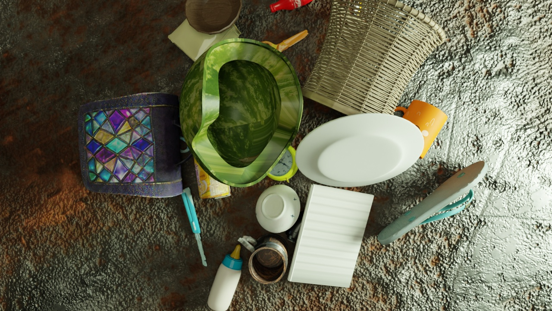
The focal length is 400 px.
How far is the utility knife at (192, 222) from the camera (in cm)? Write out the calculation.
Edges: (184, 188), (206, 265)
Actual size parallel to the image plane ≈ 17.7 cm
Apparent size = √((206 − 184)² + (265 − 188)²) = 80 px
Distance = focal length × actual size ÷ apparent size = 400 × 17.7 ÷ 80 = 88.5 cm
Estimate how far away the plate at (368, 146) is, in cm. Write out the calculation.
Edges: (296, 159), (424, 141)
Actual size parallel to the image plane ≈ 24.7 cm
Apparent size = √((424 − 296)² + (159 − 141)²) = 129 px
Distance = focal length × actual size ÷ apparent size = 400 × 24.7 ÷ 129 = 76.6 cm
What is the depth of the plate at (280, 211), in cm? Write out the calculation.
Edges: (277, 184), (277, 233)
Actual size parallel to the image plane ≈ 10.3 cm
Apparent size = 233 − 184 = 49 px
Distance = focal length × actual size ÷ apparent size = 400 × 10.3 ÷ 49 = 84.1 cm
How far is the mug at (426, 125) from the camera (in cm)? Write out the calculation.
Edges: (396, 106), (423, 157)
Actual size parallel to the image plane ≈ 11.9 cm
Apparent size = √((423 − 396)² + (157 − 106)²) = 58 px
Distance = focal length × actual size ÷ apparent size = 400 × 11.9 ÷ 58 = 82.1 cm
